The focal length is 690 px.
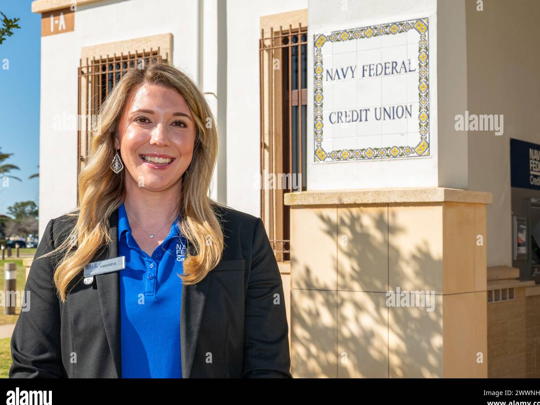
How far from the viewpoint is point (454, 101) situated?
5373mm

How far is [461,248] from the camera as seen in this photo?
17.1 ft

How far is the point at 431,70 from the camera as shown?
17.4ft

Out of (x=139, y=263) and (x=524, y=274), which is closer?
(x=139, y=263)

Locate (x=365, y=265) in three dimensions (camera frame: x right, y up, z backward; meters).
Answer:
(0.74, -0.49, -5.37)

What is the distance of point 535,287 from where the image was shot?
25.4 feet

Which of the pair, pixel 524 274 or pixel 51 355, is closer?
pixel 51 355

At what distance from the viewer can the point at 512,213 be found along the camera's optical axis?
7.77 metres

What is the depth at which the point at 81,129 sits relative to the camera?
30.4 feet

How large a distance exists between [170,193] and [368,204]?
3137 millimetres

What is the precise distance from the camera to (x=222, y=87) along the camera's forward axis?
787cm

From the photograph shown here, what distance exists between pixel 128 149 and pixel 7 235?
79.0 m

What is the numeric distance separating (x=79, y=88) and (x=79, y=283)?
24.6 feet

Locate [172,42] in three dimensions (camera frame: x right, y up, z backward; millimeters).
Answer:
(-1175, 1935, -8390)

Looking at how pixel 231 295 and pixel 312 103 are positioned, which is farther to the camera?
pixel 312 103

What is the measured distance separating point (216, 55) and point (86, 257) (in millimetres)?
5950

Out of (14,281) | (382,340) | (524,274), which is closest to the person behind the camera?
(382,340)

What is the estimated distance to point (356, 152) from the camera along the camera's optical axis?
5634 mm

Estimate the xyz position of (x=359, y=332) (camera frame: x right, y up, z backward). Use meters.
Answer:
(0.69, -1.01, -5.38)

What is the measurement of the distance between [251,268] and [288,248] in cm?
507

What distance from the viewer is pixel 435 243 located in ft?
16.6

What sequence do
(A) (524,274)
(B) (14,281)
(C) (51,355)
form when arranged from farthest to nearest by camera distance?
(B) (14,281)
(A) (524,274)
(C) (51,355)

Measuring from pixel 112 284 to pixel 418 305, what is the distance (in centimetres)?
335
